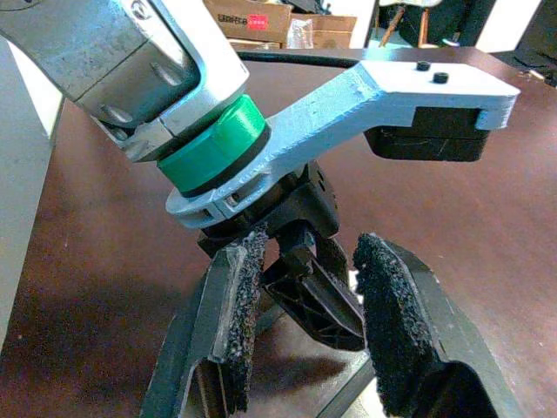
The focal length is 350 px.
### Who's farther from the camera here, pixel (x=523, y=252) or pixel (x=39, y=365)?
Pixel (x=523, y=252).

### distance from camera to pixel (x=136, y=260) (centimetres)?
Roughly 24.2 centimetres.

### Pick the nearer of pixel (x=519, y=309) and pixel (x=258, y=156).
Pixel (x=258, y=156).

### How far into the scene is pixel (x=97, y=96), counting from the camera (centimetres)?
Roughly 11.4 centimetres.

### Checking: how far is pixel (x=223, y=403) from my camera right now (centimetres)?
Roughly 7.2 centimetres.

